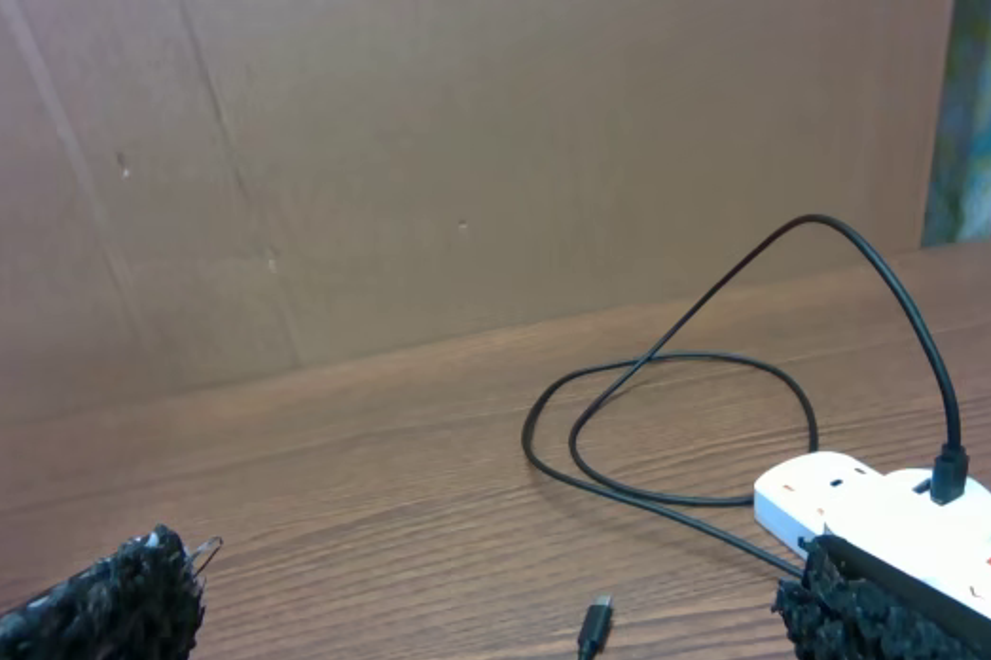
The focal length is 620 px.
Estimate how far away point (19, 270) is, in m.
0.584
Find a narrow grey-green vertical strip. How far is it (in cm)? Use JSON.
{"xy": [990, 27], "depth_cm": 59.7}
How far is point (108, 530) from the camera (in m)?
0.440
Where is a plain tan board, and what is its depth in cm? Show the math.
Pixel: (522, 162)
Edges: (247, 181), (925, 181)
Size in pixels = 925 − 247 = 678 px
Physical size ≈ 67.0 cm
Depth = focal length × physical size / size in pixels = 620 × 67.0 / 678 = 61.3 cm
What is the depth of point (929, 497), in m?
0.257
